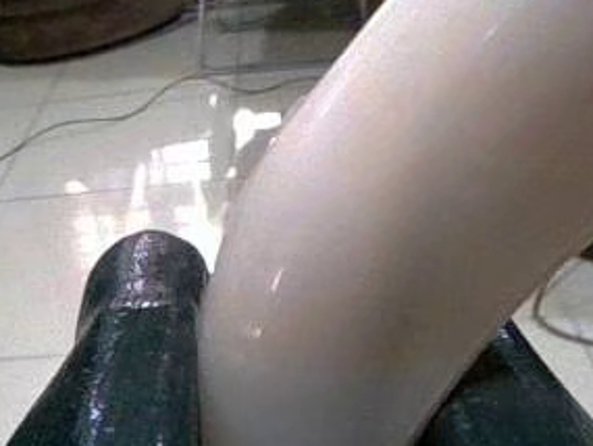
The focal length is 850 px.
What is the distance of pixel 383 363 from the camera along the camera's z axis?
0.204ft

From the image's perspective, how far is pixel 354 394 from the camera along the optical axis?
0.208 feet

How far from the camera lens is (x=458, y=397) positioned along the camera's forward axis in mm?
67

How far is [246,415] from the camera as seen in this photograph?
67 millimetres

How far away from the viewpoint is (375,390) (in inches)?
2.49
